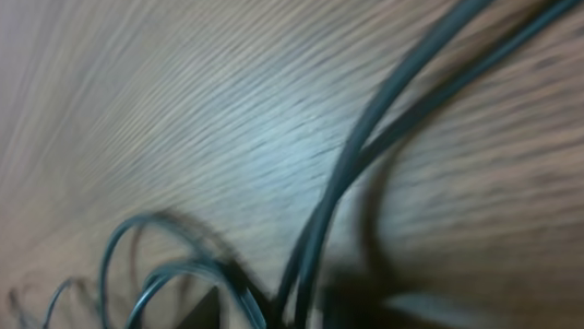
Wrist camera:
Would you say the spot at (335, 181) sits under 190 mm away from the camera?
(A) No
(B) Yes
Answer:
B
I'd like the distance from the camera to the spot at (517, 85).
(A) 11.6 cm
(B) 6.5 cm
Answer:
B
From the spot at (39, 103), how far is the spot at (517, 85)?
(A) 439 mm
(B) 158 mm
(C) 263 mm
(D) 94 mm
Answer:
C
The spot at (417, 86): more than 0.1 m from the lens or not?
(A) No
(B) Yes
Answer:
A
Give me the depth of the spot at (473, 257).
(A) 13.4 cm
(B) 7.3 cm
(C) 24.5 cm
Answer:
B
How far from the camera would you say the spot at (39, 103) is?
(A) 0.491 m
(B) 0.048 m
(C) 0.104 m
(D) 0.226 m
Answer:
D
